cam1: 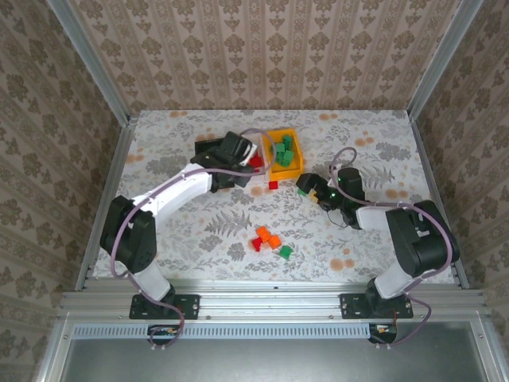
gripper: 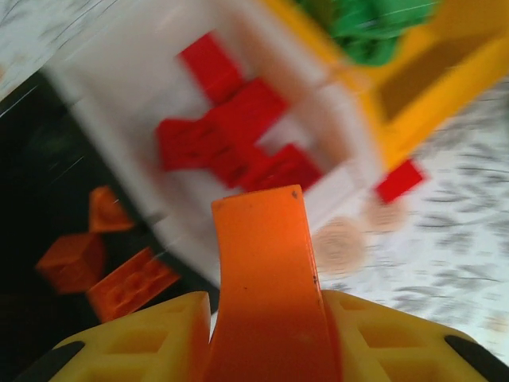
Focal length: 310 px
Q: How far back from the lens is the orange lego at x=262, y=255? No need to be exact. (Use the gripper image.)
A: The orange lego at x=262, y=255 lies at roughly 3 inches from the camera.
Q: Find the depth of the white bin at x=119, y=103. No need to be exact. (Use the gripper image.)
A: In camera coordinates, the white bin at x=119, y=103 has a depth of 9 inches.
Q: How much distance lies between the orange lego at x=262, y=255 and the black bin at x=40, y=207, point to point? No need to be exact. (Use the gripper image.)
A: The real-world distance between the orange lego at x=262, y=255 and the black bin at x=40, y=207 is approximately 10 inches.
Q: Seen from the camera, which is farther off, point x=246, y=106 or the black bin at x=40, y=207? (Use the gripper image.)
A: Between point x=246, y=106 and the black bin at x=40, y=207, the more distant from the lens is the black bin at x=40, y=207.
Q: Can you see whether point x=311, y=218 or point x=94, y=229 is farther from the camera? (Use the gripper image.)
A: Checking point x=311, y=218 against point x=94, y=229, the farther from the camera turns out to be point x=94, y=229.
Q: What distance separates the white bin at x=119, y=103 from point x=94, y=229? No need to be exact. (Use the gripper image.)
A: A straight line from the white bin at x=119, y=103 to point x=94, y=229 would be 4 inches long.
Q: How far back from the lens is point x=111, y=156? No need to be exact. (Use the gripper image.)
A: Point x=111, y=156 sits 7 inches from the camera.
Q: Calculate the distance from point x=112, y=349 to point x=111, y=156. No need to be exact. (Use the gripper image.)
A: The estimated distance from point x=111, y=156 to point x=112, y=349 is 5 inches.
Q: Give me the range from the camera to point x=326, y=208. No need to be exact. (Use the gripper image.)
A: Measured from the camera, point x=326, y=208 is 8 inches away.
